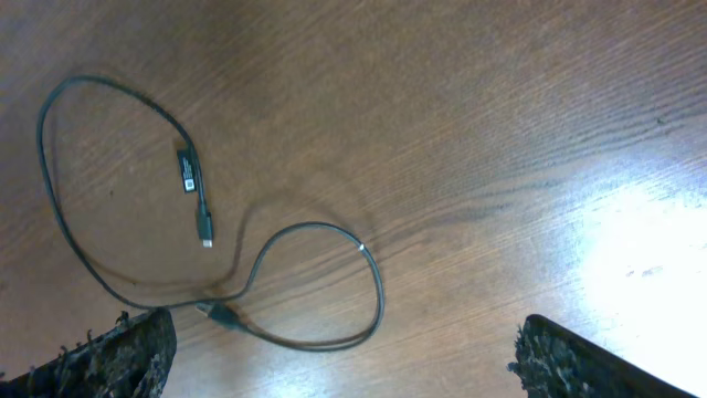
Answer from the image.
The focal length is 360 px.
What's the depth to the point at (196, 76) in cm? No need to be exact. Answer in a sentence. -> Relative to the camera, the point at (196, 76) sits at a depth of 27 cm.
What's the depth to the point at (59, 351) in cm? No need to be exact. Answer in a sentence. -> Relative to the camera, the point at (59, 351) sits at a depth of 40 cm.
What's the depth to the point at (550, 132) in cm? No need to be exact. Answer in a sentence. -> Relative to the camera, the point at (550, 132) sits at a depth of 24 cm.
What's the depth to the point at (463, 300) in cm? No need to be exact. Answer in a sentence. -> Relative to the camera, the point at (463, 300) sits at a depth of 28 cm.
